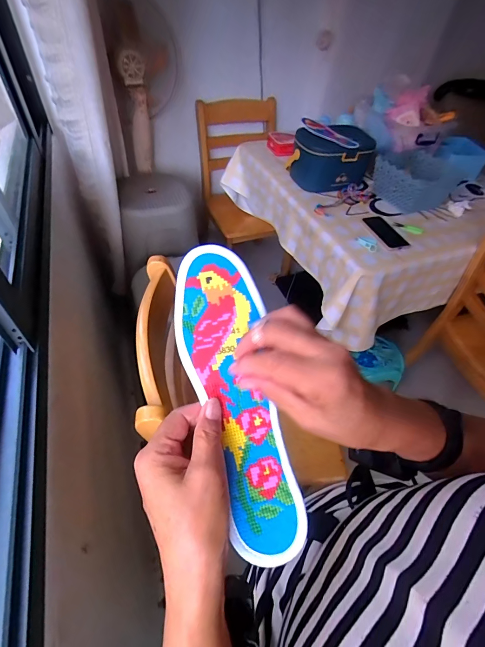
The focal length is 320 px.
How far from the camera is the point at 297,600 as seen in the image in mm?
264

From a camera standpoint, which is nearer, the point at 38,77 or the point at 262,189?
the point at 38,77

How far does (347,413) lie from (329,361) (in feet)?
0.12

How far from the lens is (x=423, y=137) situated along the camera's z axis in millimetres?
1265

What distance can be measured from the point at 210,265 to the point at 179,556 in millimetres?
205

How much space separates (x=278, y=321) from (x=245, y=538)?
16.1cm

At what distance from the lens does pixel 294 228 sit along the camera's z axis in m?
1.22

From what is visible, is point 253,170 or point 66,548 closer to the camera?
point 66,548

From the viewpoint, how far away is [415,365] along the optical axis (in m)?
1.50

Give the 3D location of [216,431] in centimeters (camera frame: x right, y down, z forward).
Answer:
(-1.9, 8.3, 24.7)

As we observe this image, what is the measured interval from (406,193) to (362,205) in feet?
0.49

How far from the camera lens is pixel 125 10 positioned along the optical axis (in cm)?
115.3

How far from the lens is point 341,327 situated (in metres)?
1.04

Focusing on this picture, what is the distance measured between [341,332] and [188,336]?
89.8cm

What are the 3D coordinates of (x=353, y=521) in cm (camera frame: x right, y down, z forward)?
(9.9, 17.7, 29.1)

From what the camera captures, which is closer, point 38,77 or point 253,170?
point 38,77

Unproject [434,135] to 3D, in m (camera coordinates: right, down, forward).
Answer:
(0.776, -0.759, 1.305)

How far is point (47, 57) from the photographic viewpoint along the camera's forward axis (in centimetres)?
80.5

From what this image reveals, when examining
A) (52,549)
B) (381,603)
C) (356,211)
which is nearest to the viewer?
(381,603)

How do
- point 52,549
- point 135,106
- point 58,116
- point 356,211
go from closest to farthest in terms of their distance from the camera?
point 52,549 → point 58,116 → point 356,211 → point 135,106

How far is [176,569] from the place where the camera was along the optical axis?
200 millimetres

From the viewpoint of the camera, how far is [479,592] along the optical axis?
0.18 metres

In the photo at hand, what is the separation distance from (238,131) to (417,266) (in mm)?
1232
